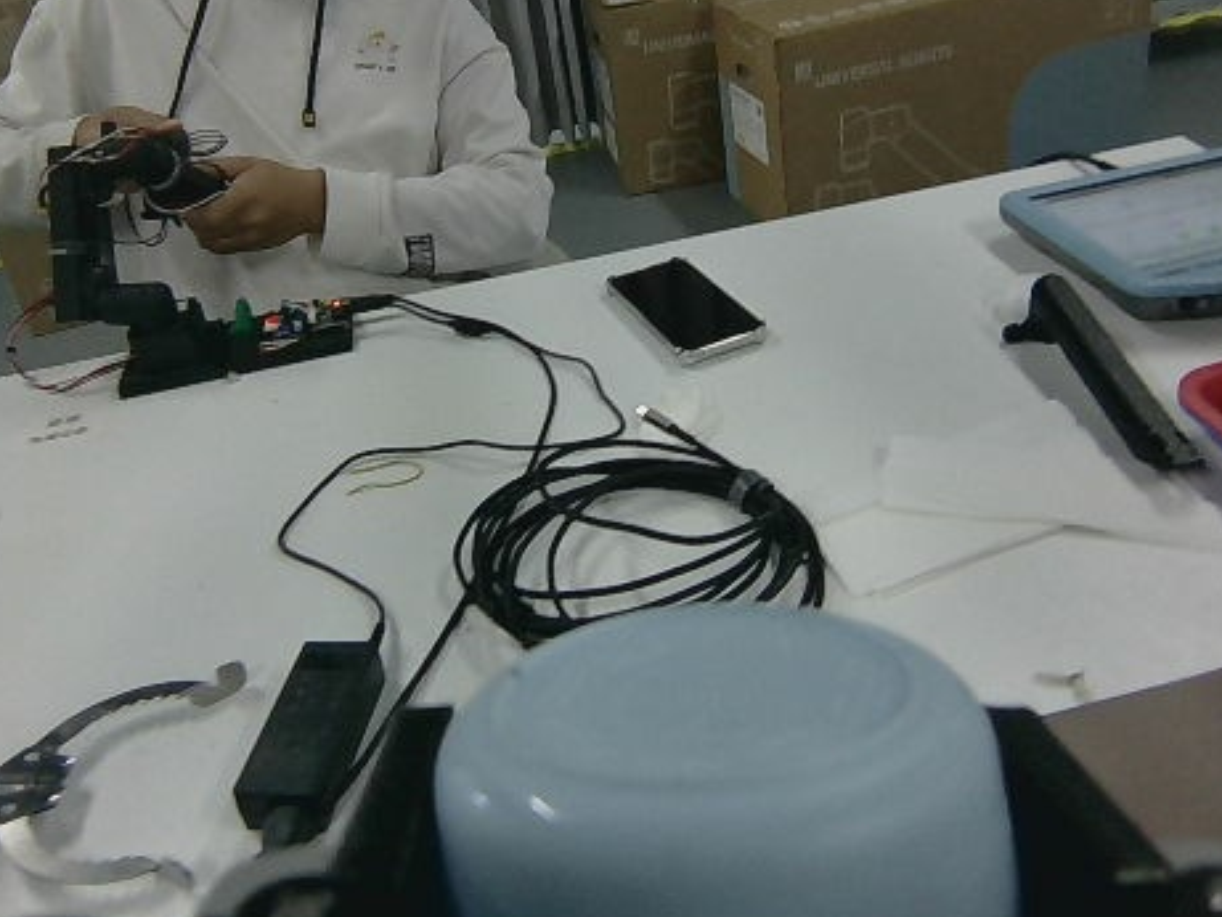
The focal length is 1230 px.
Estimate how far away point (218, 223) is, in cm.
119.9
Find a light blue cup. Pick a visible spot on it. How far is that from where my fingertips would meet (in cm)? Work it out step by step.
Where the fingertips would meet: pixel (713, 764), depth ≈ 16.0 cm
Light blue cup: pixel (714, 777), depth ≈ 11.4 cm
Forward = object depth - fingertip depth = 11.4 - 16.0 = -4.6 cm
Right of the fingertips ≈ -0.3 cm
Down from the fingertips ≈ -1.5 cm
Straight-line distance = sqrt(forward^2 + right^2 + down^2) = sqrt((-4.6)^2 + (-0.3)^2 + (-1.5)^2) = 4.8 cm
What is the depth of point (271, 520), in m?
0.854
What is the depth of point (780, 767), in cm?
11.4
